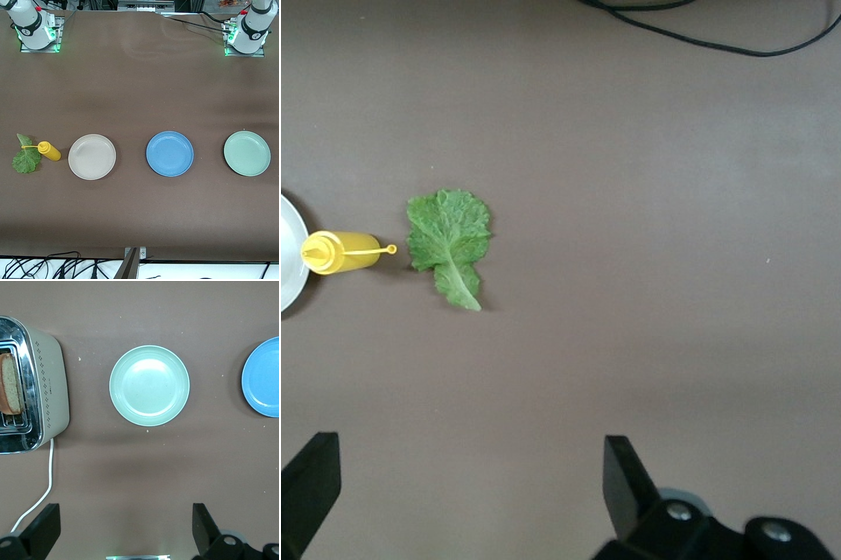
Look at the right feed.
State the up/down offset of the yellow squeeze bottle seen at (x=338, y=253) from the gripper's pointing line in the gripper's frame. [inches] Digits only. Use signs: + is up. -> 2.1
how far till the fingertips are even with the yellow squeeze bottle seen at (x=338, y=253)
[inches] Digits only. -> 13.0
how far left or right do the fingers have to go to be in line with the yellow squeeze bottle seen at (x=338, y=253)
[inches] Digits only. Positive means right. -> -6.5
